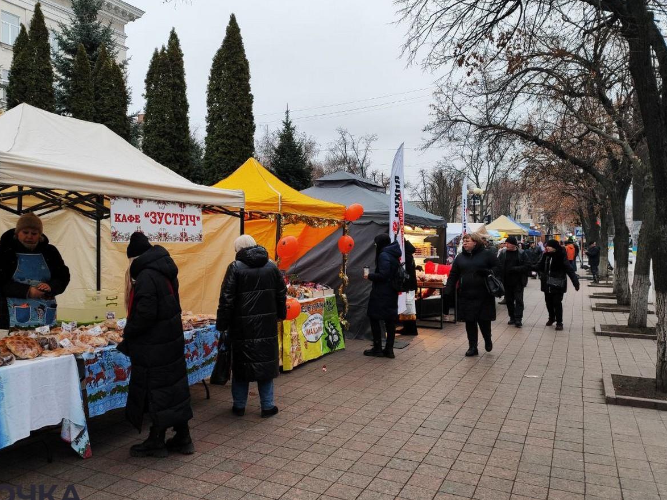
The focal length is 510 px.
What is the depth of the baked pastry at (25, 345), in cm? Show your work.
Edges: (6, 347), (41, 347)
True span ~ 28.0 cm
Span in the image = 41 - 6 = 35 px
Distance = focal length * true span / span in the image = 510 * 28.0 / 35 = 408.0 cm
